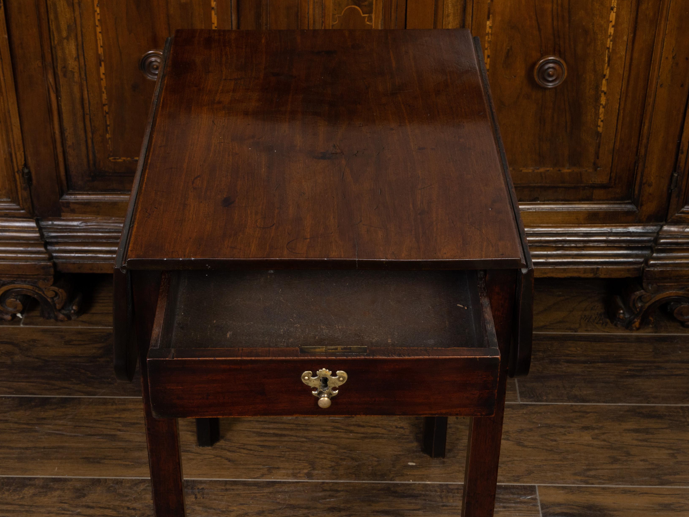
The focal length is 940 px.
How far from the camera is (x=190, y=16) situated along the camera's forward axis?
6.92 feet

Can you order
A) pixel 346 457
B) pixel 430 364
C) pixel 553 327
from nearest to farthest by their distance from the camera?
pixel 430 364 < pixel 346 457 < pixel 553 327

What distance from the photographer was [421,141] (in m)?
1.49

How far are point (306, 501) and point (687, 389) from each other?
0.95m

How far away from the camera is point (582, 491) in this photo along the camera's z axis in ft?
6.26

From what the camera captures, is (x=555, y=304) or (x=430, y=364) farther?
(x=555, y=304)

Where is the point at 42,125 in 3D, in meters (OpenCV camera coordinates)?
(-0.72, -0.32, 2.22)

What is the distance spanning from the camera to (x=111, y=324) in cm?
227

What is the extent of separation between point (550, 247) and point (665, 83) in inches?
18.7

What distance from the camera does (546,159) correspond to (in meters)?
2.29

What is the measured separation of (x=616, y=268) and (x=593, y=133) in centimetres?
35

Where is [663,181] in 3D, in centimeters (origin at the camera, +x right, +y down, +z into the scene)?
(78, -19, 230)

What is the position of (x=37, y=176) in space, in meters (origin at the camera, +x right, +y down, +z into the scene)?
(-0.75, -0.20, 2.28)

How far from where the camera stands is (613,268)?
7.75ft

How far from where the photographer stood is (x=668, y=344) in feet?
7.75

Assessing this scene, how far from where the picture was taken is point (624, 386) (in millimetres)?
2210

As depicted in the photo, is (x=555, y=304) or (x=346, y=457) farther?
(x=555, y=304)

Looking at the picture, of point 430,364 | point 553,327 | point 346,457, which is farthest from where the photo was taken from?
point 553,327

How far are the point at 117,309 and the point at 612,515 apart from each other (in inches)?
43.4

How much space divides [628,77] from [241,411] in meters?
1.38

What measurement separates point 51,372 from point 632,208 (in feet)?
4.82

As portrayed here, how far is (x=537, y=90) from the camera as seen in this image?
2207 mm

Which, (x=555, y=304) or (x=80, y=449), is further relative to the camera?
(x=555, y=304)
